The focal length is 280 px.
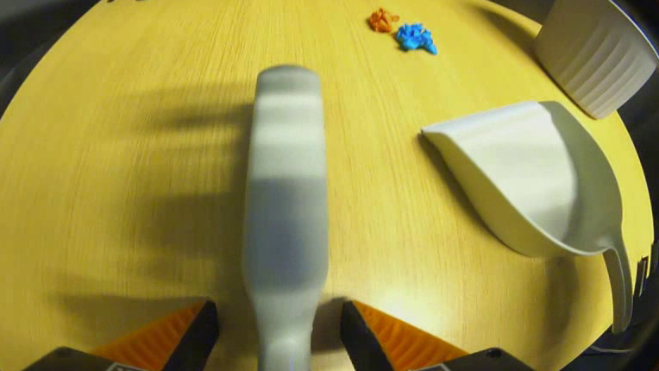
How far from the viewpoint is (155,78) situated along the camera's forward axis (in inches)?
7.39

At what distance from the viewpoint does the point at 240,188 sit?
6.35 inches

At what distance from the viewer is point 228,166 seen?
0.166m

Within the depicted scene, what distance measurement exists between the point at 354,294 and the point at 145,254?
128 mm

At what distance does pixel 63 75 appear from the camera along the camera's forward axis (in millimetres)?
177

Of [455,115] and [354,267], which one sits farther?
[455,115]

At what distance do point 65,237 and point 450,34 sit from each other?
1.528 ft

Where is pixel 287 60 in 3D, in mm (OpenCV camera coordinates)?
(-31, -122, 214)

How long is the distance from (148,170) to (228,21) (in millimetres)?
209

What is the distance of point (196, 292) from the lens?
130 millimetres

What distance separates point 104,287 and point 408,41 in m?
0.348

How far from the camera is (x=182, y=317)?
104mm

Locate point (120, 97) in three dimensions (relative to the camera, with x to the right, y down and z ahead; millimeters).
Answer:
(-174, -90, 175)

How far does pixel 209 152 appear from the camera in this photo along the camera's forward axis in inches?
6.59

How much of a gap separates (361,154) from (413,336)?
5.18 inches

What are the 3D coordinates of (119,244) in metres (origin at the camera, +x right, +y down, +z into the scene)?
(-0.127, 0.042, 0.130)

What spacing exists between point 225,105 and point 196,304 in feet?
0.508

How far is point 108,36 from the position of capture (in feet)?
0.691

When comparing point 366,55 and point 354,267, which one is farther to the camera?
point 366,55

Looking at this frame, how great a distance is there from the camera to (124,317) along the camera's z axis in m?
0.112
